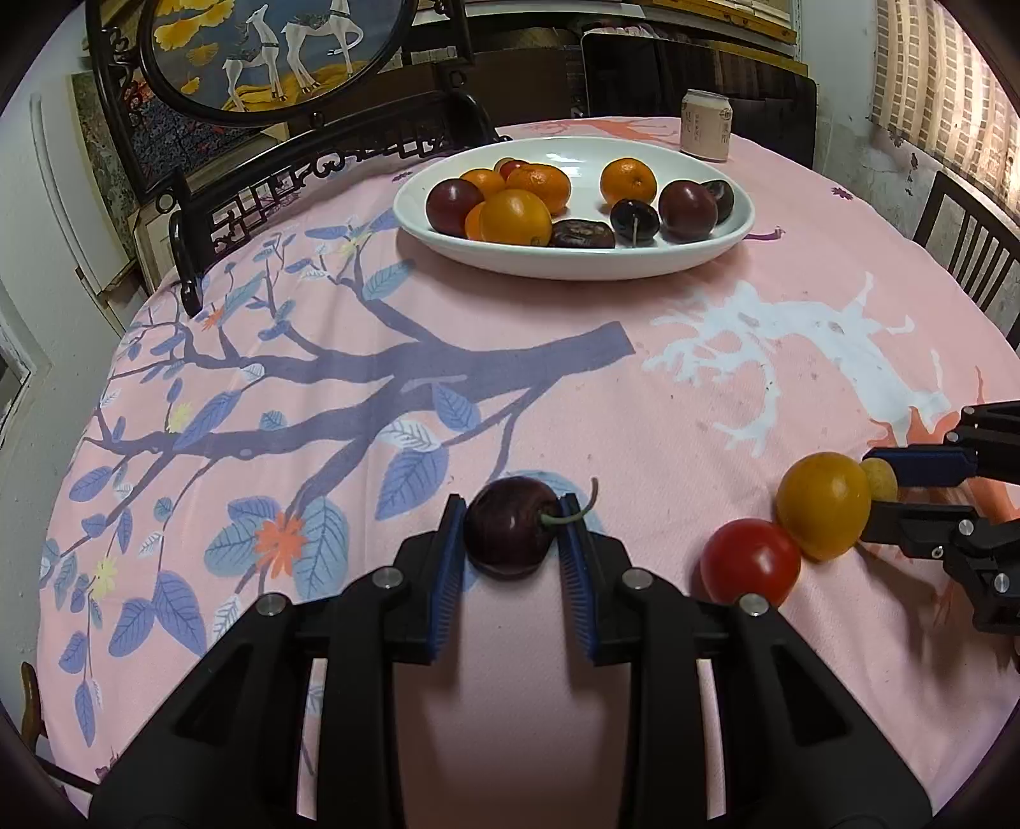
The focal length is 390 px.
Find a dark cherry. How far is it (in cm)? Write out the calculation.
Pixel: (510, 535)
Edges: (467, 508), (551, 544)
Size in the image = √((551 − 467)² + (544 − 508)²) = 91 px
True size ≈ 2.7 cm
Depth = focal length × true size ÷ size in the image = 390 × 2.7 ÷ 91 = 11.6 cm
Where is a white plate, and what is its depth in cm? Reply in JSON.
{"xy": [727, 245], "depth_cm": 17.3}
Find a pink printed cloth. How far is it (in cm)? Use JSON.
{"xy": [701, 396], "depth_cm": 15.3}
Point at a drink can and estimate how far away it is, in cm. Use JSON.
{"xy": [706, 125], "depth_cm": 33.2}
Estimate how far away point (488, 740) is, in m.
0.083
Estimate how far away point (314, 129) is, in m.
0.296
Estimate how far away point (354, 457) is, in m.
0.149
